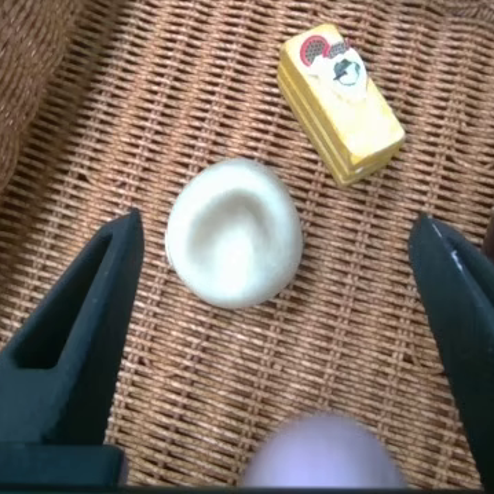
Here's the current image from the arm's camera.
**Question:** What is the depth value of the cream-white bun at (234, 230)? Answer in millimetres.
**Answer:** Close to 184 mm.

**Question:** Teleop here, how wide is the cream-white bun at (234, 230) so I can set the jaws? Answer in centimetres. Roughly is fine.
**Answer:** Probably around 6 cm.

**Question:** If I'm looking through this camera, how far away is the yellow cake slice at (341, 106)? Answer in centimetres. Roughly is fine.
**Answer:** About 18 cm from the camera.

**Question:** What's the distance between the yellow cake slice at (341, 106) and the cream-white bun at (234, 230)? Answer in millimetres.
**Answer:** About 68 mm apart.

